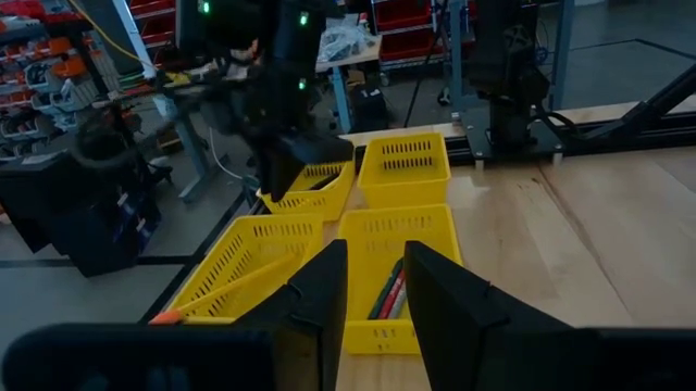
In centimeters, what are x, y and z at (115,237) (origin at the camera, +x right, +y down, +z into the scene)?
(-121.7, 20.1, 181.2)

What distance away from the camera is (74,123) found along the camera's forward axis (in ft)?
7.119

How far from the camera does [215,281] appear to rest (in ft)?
1.183

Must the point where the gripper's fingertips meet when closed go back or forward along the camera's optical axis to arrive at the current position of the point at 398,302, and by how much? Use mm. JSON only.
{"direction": "forward", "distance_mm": 220}

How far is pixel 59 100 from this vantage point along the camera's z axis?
84.50 inches

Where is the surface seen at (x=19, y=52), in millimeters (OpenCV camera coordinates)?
(-1983, -875, 2091)

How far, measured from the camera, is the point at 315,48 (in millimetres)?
341

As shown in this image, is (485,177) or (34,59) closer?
(485,177)

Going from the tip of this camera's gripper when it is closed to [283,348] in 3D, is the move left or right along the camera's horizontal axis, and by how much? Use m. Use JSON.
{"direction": "left", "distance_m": 0.017}

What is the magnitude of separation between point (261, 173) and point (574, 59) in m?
4.211

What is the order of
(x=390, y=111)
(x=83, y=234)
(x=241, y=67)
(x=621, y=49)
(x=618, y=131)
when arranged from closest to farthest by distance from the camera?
(x=241, y=67) → (x=618, y=131) → (x=83, y=234) → (x=390, y=111) → (x=621, y=49)

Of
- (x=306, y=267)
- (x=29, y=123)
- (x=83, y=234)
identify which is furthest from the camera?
(x=29, y=123)

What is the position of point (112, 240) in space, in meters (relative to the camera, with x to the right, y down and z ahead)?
(-1.220, 0.215, 1.790)

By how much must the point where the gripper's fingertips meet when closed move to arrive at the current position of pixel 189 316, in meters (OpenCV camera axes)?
(-0.151, 0.084, 0.197)

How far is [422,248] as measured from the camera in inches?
3.84

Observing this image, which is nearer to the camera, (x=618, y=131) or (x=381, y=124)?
(x=618, y=131)

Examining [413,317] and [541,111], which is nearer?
[413,317]

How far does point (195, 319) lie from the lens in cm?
30.4

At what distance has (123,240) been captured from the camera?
6.113 feet

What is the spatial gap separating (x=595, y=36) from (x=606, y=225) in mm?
4867

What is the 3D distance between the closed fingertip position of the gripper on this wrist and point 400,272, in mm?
263

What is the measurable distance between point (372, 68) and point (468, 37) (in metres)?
1.663

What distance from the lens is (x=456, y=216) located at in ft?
1.447

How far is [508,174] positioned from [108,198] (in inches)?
78.46

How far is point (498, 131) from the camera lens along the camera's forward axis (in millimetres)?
522

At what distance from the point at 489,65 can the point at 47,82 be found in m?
2.621

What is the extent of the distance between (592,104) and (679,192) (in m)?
2.683
